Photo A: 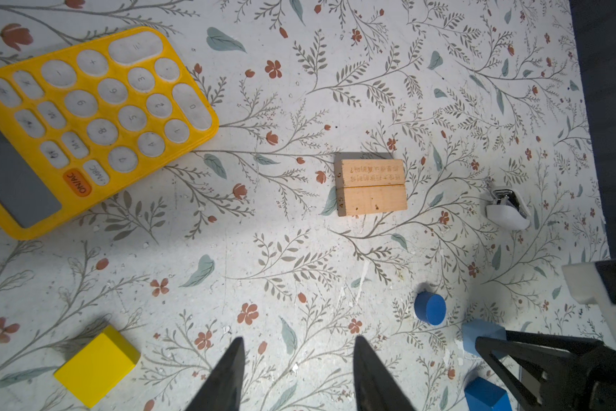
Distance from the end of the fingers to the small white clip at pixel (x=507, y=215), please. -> Looks like 33.0 centimeters.
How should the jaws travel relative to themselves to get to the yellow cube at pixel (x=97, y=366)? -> Move the gripper 12.2 centimeters left, 5.5 centimeters down and 3.2 centimeters forward.
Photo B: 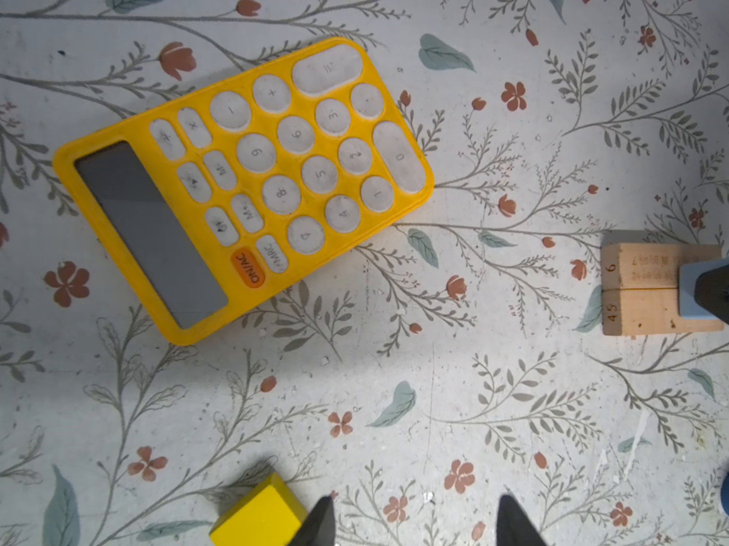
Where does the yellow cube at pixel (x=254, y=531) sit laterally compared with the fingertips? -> Close to 6.7 centimeters left.
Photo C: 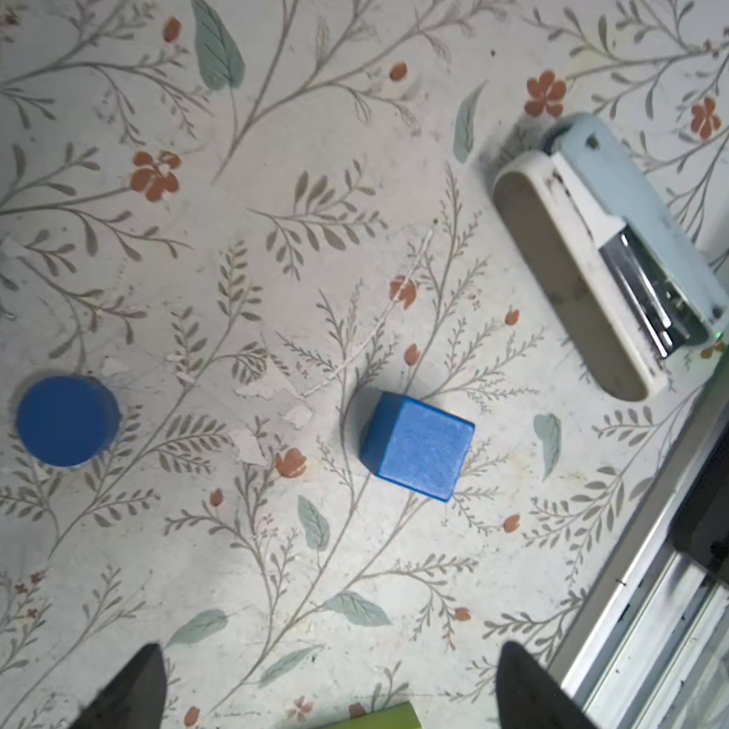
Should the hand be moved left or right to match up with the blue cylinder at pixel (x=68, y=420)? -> Left, that's it.
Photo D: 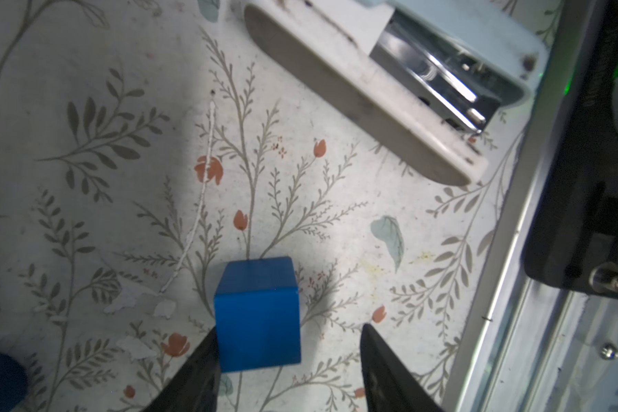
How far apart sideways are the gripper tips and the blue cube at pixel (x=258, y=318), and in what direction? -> 1.1 centimeters left, approximately.
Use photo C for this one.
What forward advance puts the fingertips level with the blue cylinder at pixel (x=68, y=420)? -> About 8.2 centimeters along the axis.
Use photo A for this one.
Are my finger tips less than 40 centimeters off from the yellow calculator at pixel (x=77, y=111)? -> Yes
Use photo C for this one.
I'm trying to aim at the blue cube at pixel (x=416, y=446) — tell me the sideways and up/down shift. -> Roughly 3.3 centimeters right and 0.2 centimeters up.
